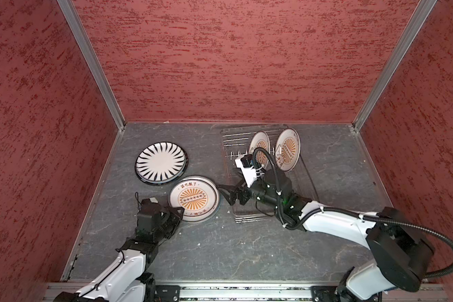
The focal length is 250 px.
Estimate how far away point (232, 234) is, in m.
0.888
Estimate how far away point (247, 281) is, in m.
0.793
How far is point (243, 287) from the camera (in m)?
0.785
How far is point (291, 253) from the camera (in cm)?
84.7
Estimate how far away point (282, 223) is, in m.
0.644
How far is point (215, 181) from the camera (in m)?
1.022
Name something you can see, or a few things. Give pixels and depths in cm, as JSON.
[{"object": "brown rimmed cream plate", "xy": [158, 167], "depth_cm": 103.9}, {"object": "white blue striped plate", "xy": [159, 162], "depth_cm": 106.0}, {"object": "white plate blue rim", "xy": [288, 147], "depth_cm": 103.1}]
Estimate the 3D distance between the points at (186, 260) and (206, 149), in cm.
49.3
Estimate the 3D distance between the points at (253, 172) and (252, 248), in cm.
31.1
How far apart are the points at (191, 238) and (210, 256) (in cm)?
9.5
